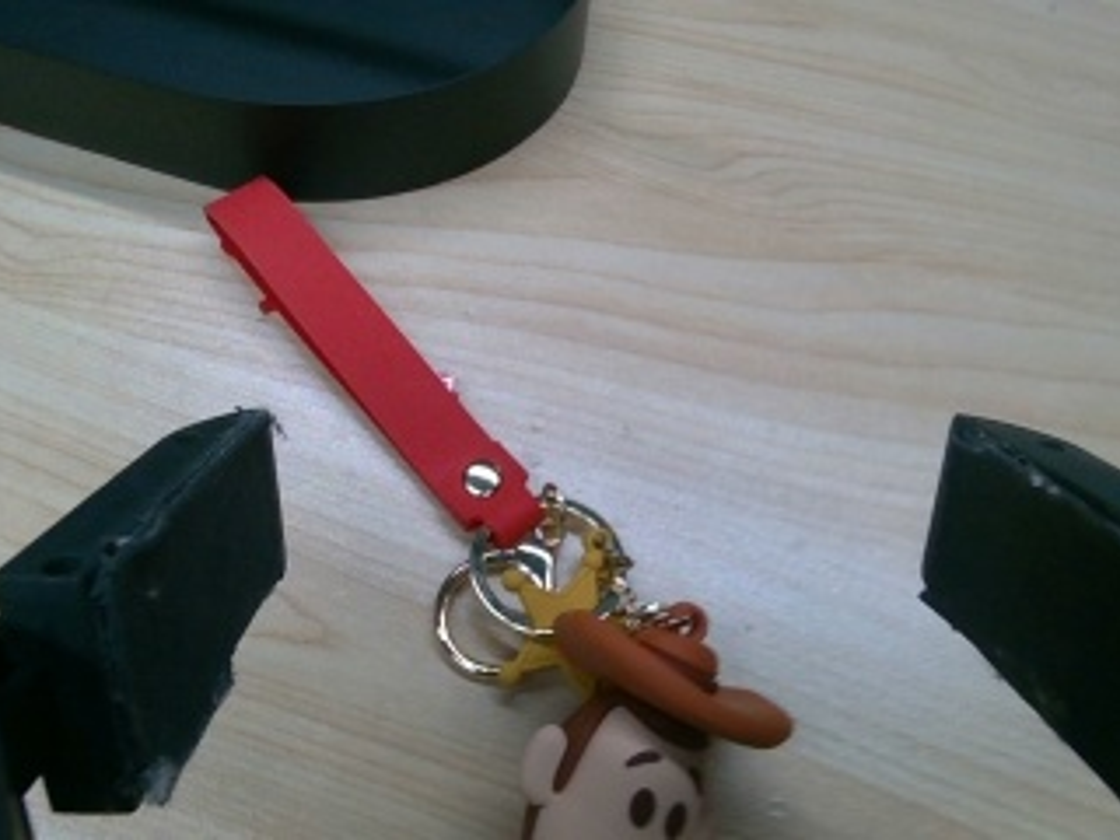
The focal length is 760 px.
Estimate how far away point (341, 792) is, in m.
0.13
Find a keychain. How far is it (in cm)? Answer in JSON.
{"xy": [614, 764], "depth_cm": 11.0}
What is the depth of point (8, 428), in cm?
15.8
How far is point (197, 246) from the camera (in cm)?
18.5
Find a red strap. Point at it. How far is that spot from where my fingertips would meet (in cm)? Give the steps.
Where the fingertips would meet: pixel (597, 464), depth ≈ 11.2 cm
Red strap: pixel (313, 292), depth ≈ 16.6 cm
Ahead = object depth - fingertip depth = 16.6 - 11.2 = 5.4 cm
Right of the fingertips ≈ -5.8 cm
Down from the fingertips ≈ -3.4 cm
Straight-line distance = √(ahead² + right² + down²) = √(5.4² + (-5.8)² + (-3.4)²) = 8.6 cm
